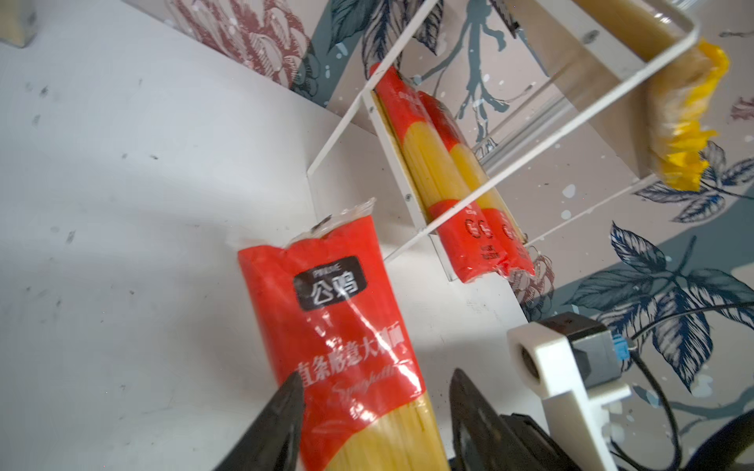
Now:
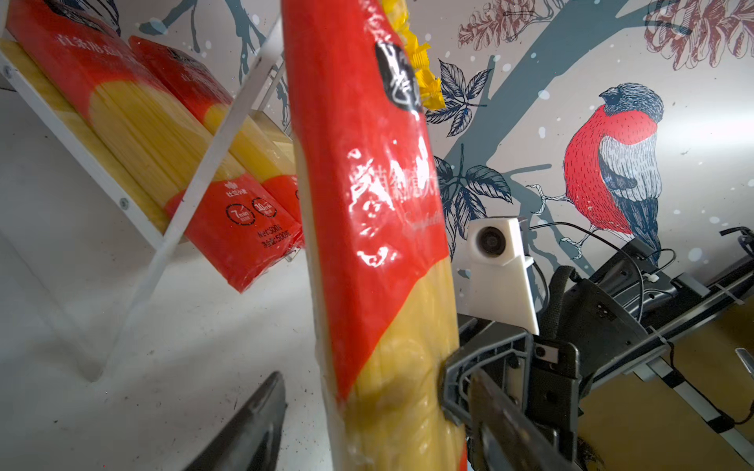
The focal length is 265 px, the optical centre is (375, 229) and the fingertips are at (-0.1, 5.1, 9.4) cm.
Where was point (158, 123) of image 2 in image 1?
[435, 151]
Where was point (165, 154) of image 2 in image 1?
[437, 173]
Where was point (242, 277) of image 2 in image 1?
[467, 272]
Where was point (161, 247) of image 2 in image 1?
[422, 232]
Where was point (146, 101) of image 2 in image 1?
[430, 137]
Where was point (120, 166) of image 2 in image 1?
[409, 173]
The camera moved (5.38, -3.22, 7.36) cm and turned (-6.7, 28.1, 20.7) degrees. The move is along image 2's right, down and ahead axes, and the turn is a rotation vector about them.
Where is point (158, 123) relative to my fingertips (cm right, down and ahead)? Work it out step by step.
Same point in image 1: (435, 151)
Lens distortion: small
Without the rotation = (435, 151) rotated by (6.7, -28.1, -20.7) degrees = (264, 119)
Shift in x = 264 − 158 = 106 px
Pixels from centre = 264 − 375 = -111 px
Depth = (focal length × move right − pixels from centre × move ahead) ÷ shift = (265 × 5.38 − (-111) × 7.36) ÷ 106 = (1425.7 − (-816.96)) ÷ 106 = 2242.66 ÷ 106 = 21.2 cm
Right of the camera ≈ -17.4 cm
Down from the camera ≈ -8.0 cm
From the fingertips = (right, down, depth) − fingertips = (-17.4, -8.0, 21.2) − (-0.1, 5.1, 9.4) = (-17.3, -13.1, 11.8) cm
Between the fingers? no
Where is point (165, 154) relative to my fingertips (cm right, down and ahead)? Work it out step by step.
Same point in image 1: (437, 173)
Lens distortion: small
Without the rotation = (437, 173) rotated by (6.7, -28.1, -20.7) degrees = (275, 143)
Shift in x = 275 − 165 = 110 px
Pixels from centre = 275 − 375 = -100 px
Depth = (focal length × move right − pixels from centre × move ahead) ÷ shift = (265 × 5.38 − (-100) × 7.36) ÷ 110 = (1425.7 − (-736)) ÷ 110 = 2161.7 ÷ 110 = 19.7 cm
Right of the camera ≈ -15.6 cm
Down from the camera ≈ -5.2 cm
From the fingertips = (right, down, depth) − fingertips = (-15.6, -5.2, 19.7) − (-0.1, 5.1, 9.4) = (-15.5, -10.3, 10.3) cm
Between the fingers? no
